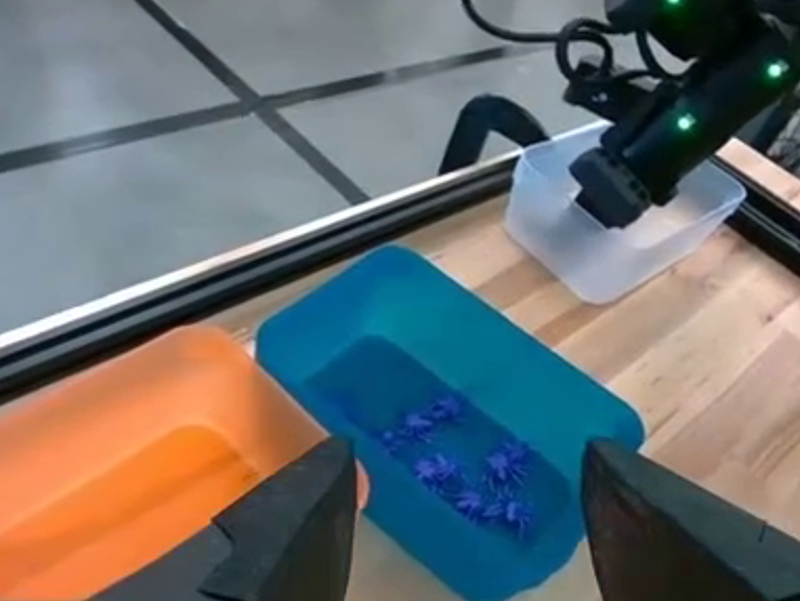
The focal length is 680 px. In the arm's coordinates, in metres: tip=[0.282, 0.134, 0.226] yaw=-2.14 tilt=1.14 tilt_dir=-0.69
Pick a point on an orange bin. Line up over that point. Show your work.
Orange bin: at (53, 494)
Spot straight below the gripper: below the picture
Gap right in the picture: about -0.130 m
Gap up in the picture: about 0.114 m
Picture right, in the arm's axes = (cos(yaw), sin(yaw)) = (cos(-2.14), sin(-2.14)) = (-0.539, -0.842)
Picture up, in the arm's axes = (-sin(yaw), cos(yaw)) = (0.842, -0.539)
Move = gap right * picture right + gap up * picture up = -0.130 * (-0.539, -0.842) + 0.114 * (0.842, -0.539) = (0.166, 0.048) m
Target = tip + move = (0.282, 0.134) + (0.166, 0.048) = (0.448, 0.182) m
Length of the move = sqrt(0.166^2 + 0.048^2) = 0.173 m
Lined up already (within 0.02 m)? 0.173 >= 0.02, so no
